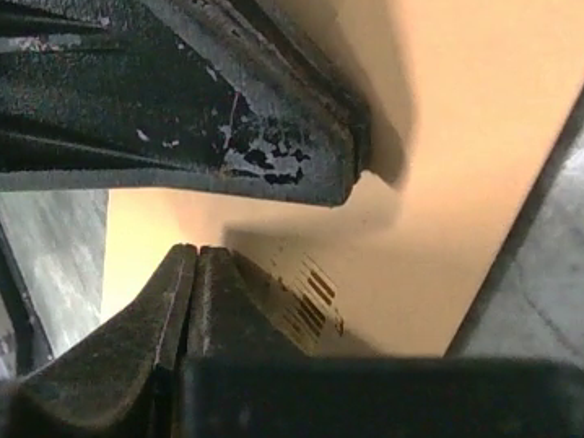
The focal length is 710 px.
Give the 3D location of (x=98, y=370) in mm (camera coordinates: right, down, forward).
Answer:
(-22, 17, 80)

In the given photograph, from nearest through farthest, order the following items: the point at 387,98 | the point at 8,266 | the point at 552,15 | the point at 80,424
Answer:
the point at 80,424 < the point at 552,15 < the point at 387,98 < the point at 8,266

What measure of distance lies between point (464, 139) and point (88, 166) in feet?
0.18

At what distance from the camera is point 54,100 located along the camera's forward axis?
10.4cm

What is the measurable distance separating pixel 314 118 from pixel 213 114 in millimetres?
14

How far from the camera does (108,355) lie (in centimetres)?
8.6

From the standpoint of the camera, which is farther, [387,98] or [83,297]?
[83,297]

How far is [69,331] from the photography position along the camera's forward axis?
0.992 ft

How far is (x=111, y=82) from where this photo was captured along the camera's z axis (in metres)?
0.10

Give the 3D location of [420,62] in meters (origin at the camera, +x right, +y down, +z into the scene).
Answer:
(0.016, -0.020, 0.091)

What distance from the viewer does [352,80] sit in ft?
0.34

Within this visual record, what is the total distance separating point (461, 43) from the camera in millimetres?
85

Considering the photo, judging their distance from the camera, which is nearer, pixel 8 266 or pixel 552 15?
pixel 552 15

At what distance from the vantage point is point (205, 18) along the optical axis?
0.09 meters

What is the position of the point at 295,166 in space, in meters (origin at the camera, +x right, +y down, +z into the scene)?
(0.000, -0.007, 0.097)

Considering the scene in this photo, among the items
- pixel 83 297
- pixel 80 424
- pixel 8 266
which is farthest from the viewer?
pixel 8 266

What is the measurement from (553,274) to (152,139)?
0.06 meters

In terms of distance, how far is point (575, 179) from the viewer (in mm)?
80

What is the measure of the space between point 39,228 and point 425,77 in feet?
0.81

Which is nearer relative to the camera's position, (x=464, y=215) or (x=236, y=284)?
(x=464, y=215)

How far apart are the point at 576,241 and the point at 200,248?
0.254ft

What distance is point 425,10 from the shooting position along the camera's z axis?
0.289 feet

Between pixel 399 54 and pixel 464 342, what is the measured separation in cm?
4.1
